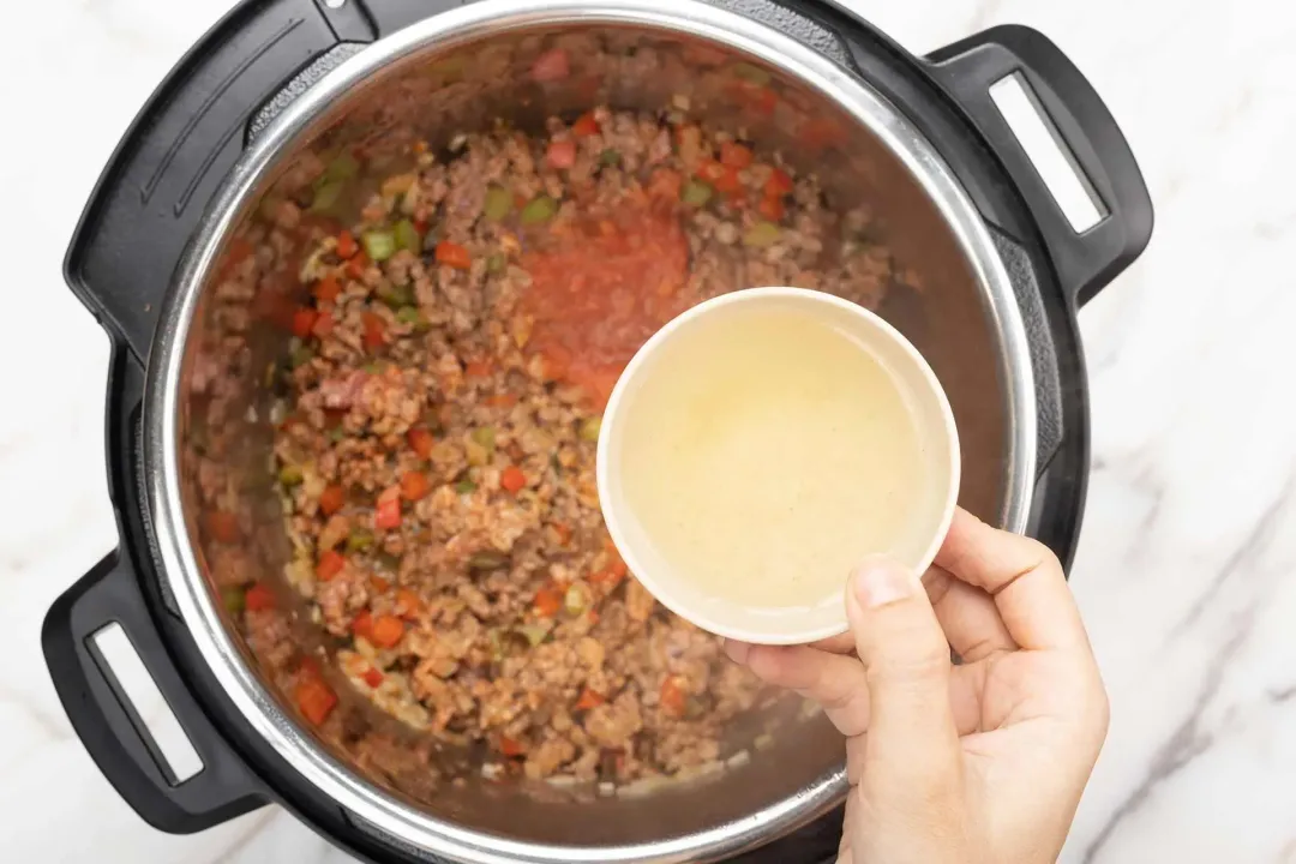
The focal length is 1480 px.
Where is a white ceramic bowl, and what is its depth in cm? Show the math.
Pixel: (904, 547)
Edge pixels: (631, 570), (929, 371)
Size in pixels = √((929 - 631)² + (570 - 371)²) = 358 px
Physical size ≈ 8.4 cm
Distance from the camera = focal length × physical size / size in pixels = 1480 × 8.4 / 358 = 34.7 cm
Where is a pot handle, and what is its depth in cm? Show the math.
Pixel: (124, 718)
Edge pixels: (69, 588), (209, 827)
Size in pixels = √((209 - 69)² + (827 - 588)²) = 277 px
Physical size ≈ 7.5 cm
Distance from the camera = focal length × physical size / size in pixels = 1480 × 7.5 / 277 = 40.1 cm
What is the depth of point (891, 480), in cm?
34.9
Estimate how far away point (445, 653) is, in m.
0.467
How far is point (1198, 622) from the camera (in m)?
0.492
